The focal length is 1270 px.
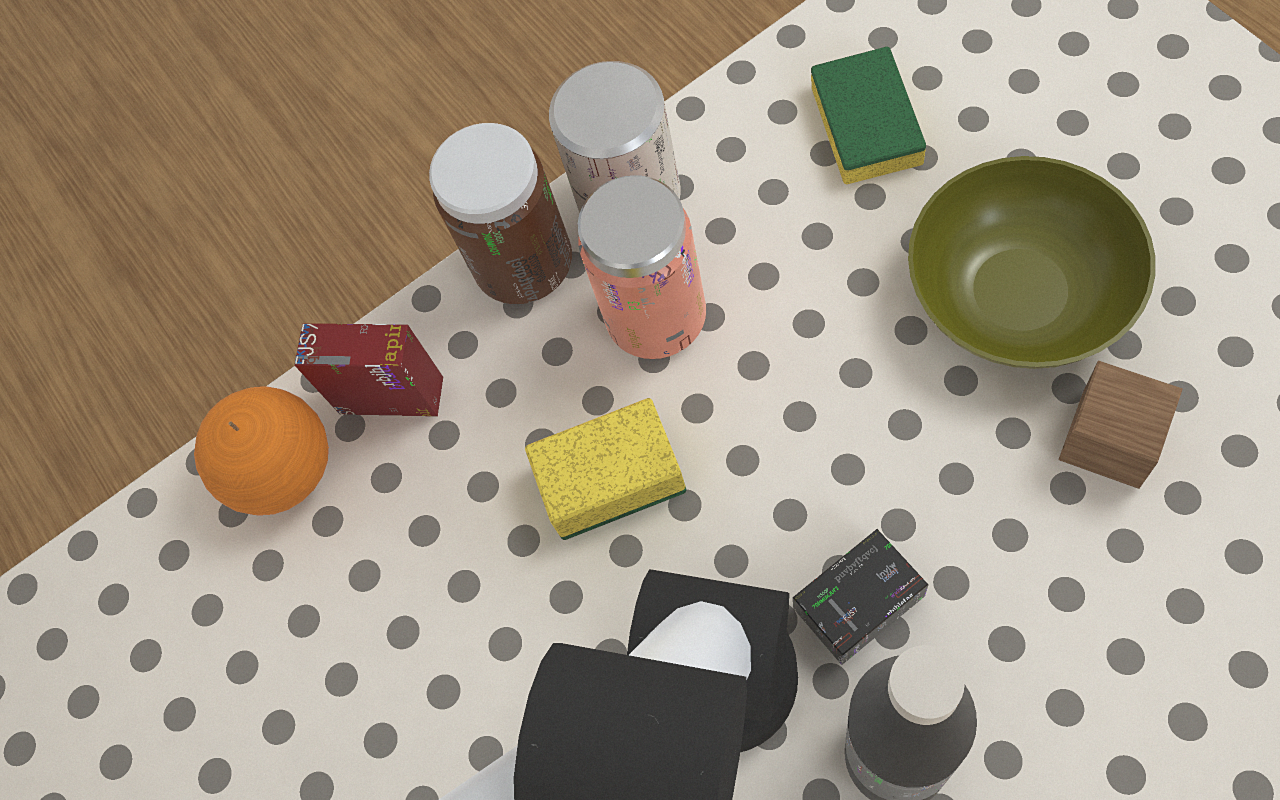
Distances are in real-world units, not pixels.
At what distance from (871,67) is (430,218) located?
1203 mm

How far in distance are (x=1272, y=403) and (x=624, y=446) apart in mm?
401

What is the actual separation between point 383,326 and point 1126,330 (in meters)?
0.454

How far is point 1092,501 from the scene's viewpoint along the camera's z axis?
2.544 ft

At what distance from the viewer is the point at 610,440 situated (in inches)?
31.16

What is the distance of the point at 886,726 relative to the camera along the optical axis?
573 mm

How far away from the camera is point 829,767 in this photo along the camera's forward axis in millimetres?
736

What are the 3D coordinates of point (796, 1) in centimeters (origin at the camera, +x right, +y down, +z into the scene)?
(25.3, -64.5, 205.6)

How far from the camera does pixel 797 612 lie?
30.28 inches

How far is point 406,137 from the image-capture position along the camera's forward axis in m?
2.054

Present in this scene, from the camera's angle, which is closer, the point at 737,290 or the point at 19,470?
the point at 737,290

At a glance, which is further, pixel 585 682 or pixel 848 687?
pixel 848 687

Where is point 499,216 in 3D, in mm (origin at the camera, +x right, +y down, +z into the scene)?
(-86, -112, 777)

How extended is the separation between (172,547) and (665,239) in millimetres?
392

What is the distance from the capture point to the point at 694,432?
0.827 meters

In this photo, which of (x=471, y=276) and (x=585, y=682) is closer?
(x=585, y=682)

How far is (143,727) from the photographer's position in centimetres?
79.9
